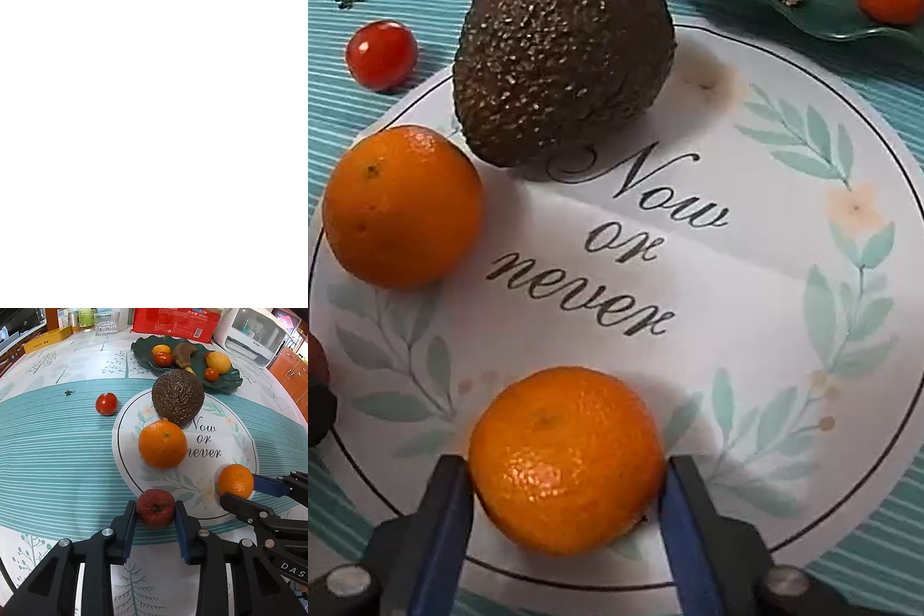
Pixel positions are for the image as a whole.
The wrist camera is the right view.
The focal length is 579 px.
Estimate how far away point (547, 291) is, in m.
0.158
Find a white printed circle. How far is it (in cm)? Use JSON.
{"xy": [846, 331], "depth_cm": 13.9}
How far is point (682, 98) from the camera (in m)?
0.181
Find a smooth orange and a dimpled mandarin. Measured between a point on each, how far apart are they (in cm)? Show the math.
Smooth orange: at (401, 202), depth ≈ 13.8 cm
Dimpled mandarin: at (567, 459), depth ≈ 10.3 cm
Offset across the image ≈ 6.8 cm
Depth offset = 13.8 − 10.3 = 3.5 cm
Distance = √(offset across the image² + depth offset²) = √(6.8² + 3.5²) = 7.6 cm
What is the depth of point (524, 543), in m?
0.108
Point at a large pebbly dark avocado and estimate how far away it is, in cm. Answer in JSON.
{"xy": [562, 57], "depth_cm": 13.6}
